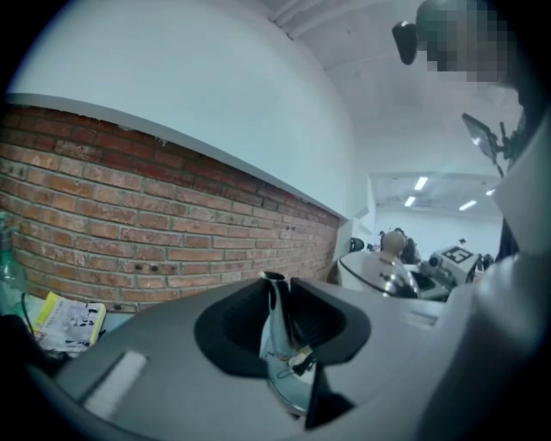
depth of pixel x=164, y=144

~32.8cm.

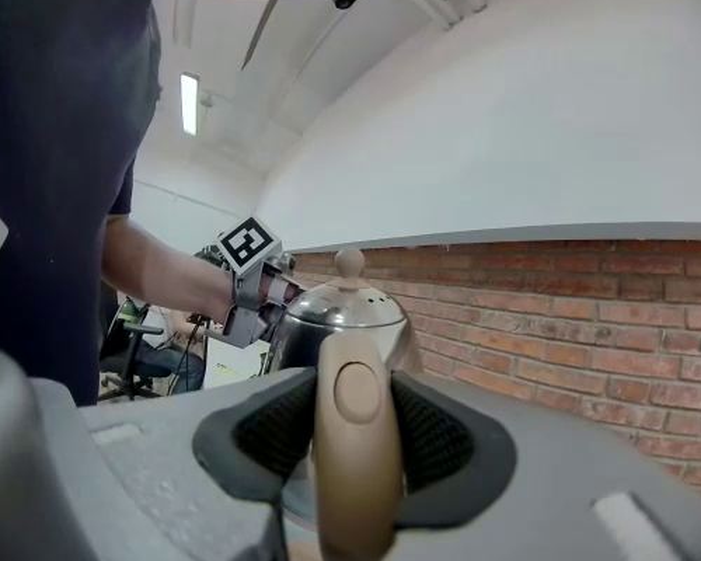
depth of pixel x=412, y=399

~7.9cm.

